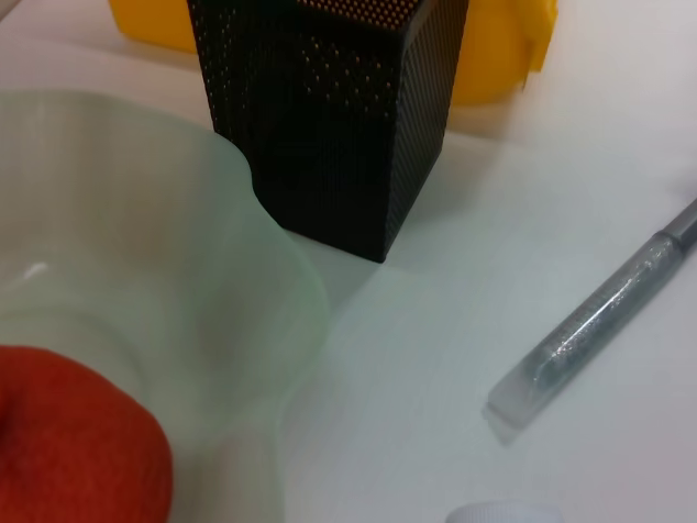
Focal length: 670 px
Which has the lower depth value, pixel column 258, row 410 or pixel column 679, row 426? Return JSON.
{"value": "pixel column 258, row 410"}
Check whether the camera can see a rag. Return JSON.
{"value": false}
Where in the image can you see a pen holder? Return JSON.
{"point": [336, 118]}
